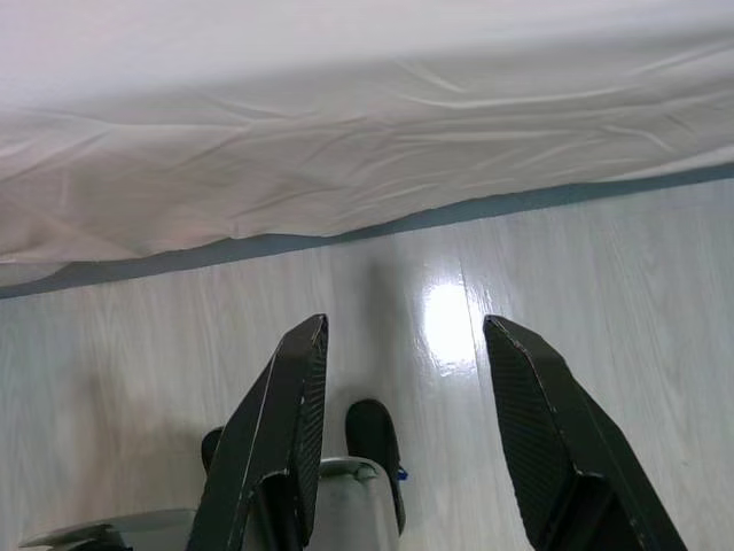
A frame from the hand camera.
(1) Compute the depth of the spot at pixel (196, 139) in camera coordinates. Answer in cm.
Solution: 25.0 centimetres.
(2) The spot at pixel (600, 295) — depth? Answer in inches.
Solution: 25.6 inches.
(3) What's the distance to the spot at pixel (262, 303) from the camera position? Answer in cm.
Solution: 65.4 centimetres.
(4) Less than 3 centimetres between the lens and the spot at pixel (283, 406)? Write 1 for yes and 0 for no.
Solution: 0
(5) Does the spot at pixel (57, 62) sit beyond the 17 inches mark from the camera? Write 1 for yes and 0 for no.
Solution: 0
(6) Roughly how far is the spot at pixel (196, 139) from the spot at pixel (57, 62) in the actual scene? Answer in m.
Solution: 0.068 metres.
